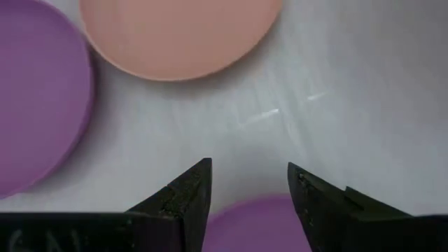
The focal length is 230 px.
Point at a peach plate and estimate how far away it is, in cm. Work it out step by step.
Pixel: (178, 35)
Opposite edges: (90, 40), (259, 40)
Size in pixels = 259 - 90 = 169 px
Actual size ≈ 15.8 cm
Distance from the camera = focal length * actual size / size in pixels = 230 * 15.8 / 169 = 21.5 cm
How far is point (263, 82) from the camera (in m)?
0.211
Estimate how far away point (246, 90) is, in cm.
21.2
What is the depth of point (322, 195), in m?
0.073
